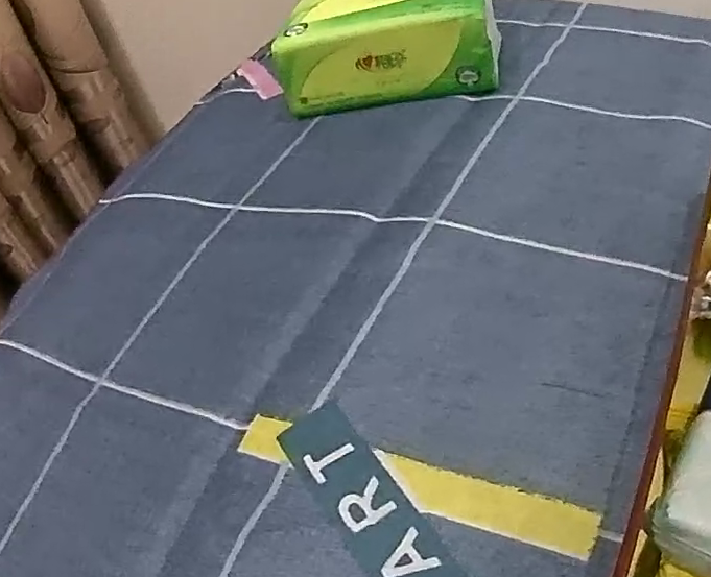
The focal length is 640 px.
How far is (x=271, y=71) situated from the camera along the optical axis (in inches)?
19.48

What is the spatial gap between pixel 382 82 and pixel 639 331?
0.24 meters

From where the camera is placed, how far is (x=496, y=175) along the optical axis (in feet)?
1.06

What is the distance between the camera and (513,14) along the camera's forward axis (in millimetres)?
478

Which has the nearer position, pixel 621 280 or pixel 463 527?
pixel 463 527

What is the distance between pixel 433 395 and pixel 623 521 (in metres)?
0.08

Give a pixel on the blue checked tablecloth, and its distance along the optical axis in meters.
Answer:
[244,304], 0.302 meters

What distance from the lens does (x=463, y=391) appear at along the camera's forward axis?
0.765ft

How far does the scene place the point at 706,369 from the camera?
20.0cm

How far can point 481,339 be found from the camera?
0.25 metres

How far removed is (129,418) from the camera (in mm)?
274

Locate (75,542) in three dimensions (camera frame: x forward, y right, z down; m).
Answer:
(0.236, -0.122, 0.097)

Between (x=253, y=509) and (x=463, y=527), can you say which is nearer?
(x=463, y=527)

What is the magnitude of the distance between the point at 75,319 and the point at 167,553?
6.69 inches

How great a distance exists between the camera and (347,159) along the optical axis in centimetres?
36.9

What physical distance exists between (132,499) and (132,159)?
71.1 centimetres

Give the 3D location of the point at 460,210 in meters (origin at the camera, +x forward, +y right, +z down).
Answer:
(0.308, 0.050, -0.039)

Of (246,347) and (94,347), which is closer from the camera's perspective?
(246,347)
